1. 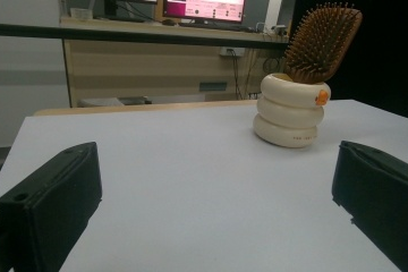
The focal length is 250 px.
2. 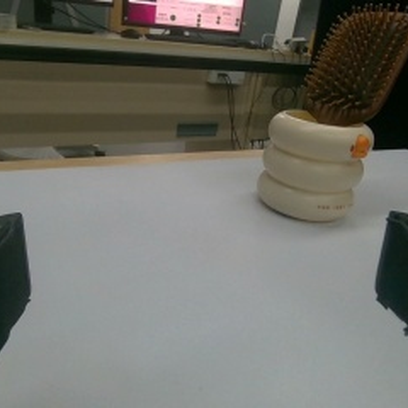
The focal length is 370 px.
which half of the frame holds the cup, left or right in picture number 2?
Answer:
Right
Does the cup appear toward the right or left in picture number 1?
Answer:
Right
